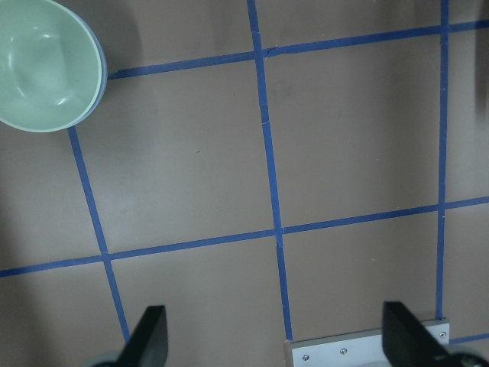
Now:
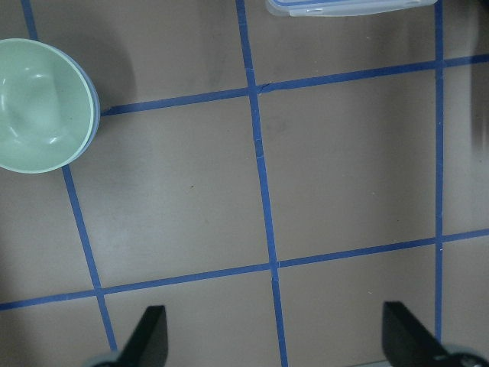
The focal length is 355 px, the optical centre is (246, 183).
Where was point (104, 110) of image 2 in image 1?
[110, 73]
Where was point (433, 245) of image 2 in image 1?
[435, 212]
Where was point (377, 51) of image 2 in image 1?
[383, 15]
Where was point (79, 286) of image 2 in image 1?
[87, 251]
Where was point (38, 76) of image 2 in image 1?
[46, 36]
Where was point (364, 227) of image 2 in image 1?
[368, 194]
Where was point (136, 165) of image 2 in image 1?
[142, 129]
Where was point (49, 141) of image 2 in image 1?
[55, 103]
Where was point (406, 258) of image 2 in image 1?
[409, 225]
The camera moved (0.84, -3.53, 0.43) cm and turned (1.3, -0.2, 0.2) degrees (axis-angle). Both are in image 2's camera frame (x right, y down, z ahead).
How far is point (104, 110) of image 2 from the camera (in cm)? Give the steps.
Same point in image 1: (110, 73)
Lens distortion: small
Without the rotation = (110, 73) rotated by (-1.3, 0.2, -0.2) degrees = (112, 82)
Disparity in y = 82 - 110 = -28 px
Pixels from centre = 82 - 183 = -101 px
Depth = (focal length * move down - pixels from centre * move ahead) / disparity = (355 * (-3.53) - (-101) * 0.43) / (-28) = (-1253.15 - (-43.43)) / (-28) = -1209.72 / (-28) = 43.2 cm
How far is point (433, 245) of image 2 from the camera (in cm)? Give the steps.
Same point in image 1: (435, 212)
Lens distortion: small
Without the rotation = (435, 212) rotated by (-1.3, 0.2, -0.2) degrees = (437, 220)
Disparity in y = 220 - 245 = -25 px
Pixels from centre = 220 - 183 = 37 px
Depth = (focal length * move down - pixels from centre * move ahead) / disparity = (355 * (-3.53) - 37 * 0.43) / (-25) = (-1253.15 - 15.91) / (-25) = -1269.06 / (-25) = 50.8 cm
